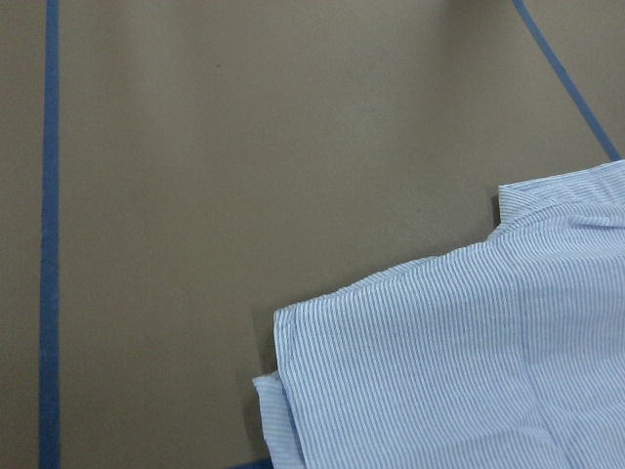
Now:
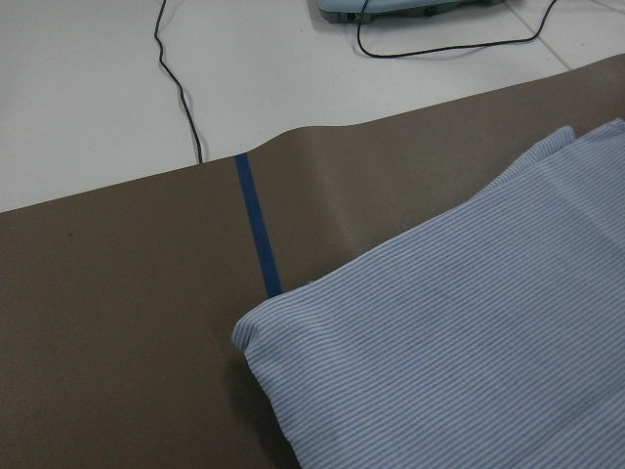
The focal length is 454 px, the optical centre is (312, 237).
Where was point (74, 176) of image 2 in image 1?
out of view
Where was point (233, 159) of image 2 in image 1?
out of view
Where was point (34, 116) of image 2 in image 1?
out of view
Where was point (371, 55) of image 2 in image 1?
out of view
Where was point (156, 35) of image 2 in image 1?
out of view
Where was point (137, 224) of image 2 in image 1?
out of view
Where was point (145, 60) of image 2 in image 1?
out of view
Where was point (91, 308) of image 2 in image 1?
out of view
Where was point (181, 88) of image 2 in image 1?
out of view
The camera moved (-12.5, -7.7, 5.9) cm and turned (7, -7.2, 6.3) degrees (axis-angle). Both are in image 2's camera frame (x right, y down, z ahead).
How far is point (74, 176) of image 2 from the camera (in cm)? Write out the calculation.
In image 1: out of view, so can't triangulate
Depth by eye ≈ 50.4 cm
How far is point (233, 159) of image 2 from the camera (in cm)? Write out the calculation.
In image 1: out of view, so can't triangulate
Depth by eye ≈ 36.0 cm
